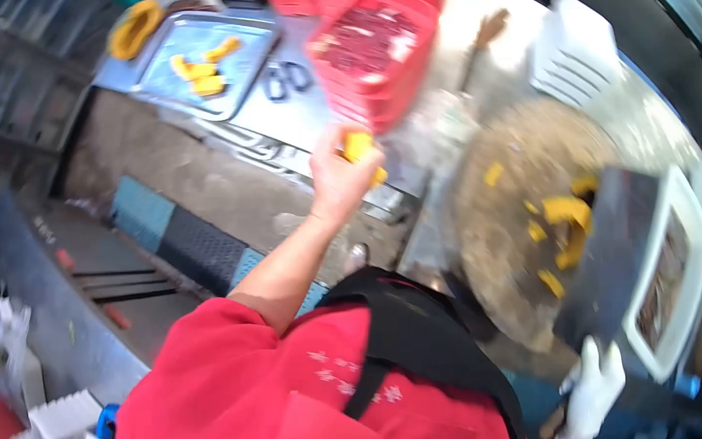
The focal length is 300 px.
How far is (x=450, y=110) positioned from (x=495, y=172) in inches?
5.60

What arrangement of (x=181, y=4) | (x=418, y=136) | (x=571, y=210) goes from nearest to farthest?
(x=571, y=210) < (x=418, y=136) < (x=181, y=4)

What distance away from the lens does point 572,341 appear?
0.939 feet

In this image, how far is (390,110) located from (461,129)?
127mm

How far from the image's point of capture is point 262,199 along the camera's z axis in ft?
4.251

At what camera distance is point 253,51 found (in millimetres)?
529

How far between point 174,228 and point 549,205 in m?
1.556

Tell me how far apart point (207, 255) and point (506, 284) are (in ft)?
4.249

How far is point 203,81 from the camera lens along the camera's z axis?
51.3 centimetres

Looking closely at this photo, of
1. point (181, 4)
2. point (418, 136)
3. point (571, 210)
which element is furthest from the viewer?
point (181, 4)

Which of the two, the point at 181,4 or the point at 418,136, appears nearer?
the point at 418,136

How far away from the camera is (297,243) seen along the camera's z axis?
34.0cm

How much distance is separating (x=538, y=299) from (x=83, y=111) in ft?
7.837

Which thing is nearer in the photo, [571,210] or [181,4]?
[571,210]

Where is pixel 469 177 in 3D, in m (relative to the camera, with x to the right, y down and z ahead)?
(0.172, -0.061, 0.405)

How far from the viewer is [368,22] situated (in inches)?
14.31

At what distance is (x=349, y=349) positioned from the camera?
0.217 m

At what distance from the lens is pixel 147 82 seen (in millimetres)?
553

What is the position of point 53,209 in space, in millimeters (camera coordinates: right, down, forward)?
(-2024, -104, 1267)

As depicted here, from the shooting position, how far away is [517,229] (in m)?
0.388

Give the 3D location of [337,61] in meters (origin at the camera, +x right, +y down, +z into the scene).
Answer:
(-0.014, -0.209, 0.355)

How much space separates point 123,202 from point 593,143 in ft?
6.535
